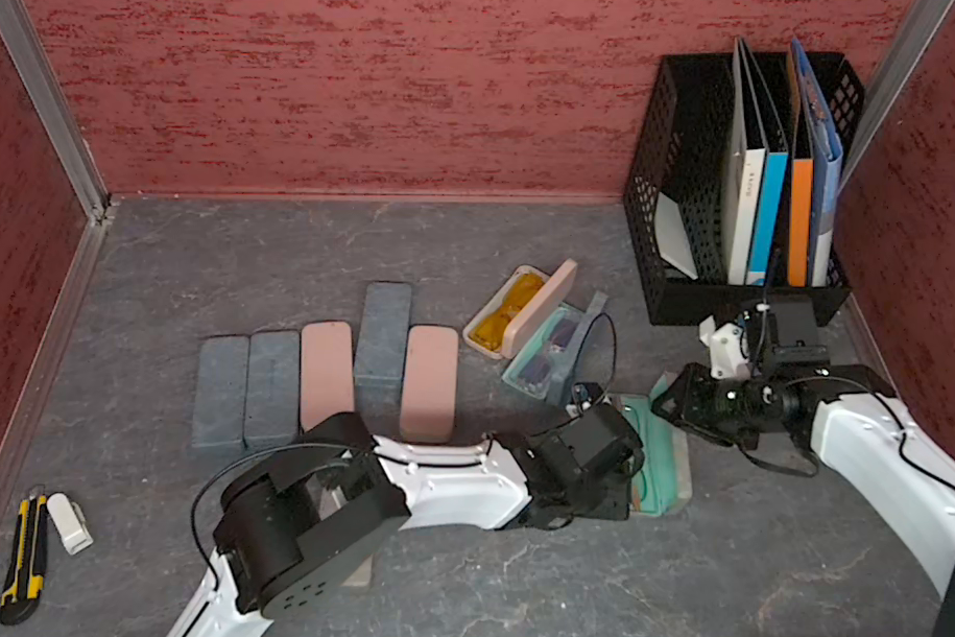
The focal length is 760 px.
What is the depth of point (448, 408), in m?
0.961
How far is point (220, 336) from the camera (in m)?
1.041
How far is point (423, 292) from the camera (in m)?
1.113
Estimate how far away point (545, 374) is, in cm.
99.6
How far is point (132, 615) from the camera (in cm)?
82.7
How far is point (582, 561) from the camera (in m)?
0.871
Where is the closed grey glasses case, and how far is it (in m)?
(223, 362), 0.999 m
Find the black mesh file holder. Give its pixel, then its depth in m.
(674, 201), 1.219 m
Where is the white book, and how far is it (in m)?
(743, 180), 0.897 m
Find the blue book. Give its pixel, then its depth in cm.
(826, 172), 86.7 cm
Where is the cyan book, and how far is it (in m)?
(768, 237), 0.962 m
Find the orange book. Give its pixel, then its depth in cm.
(800, 178), 89.4 cm
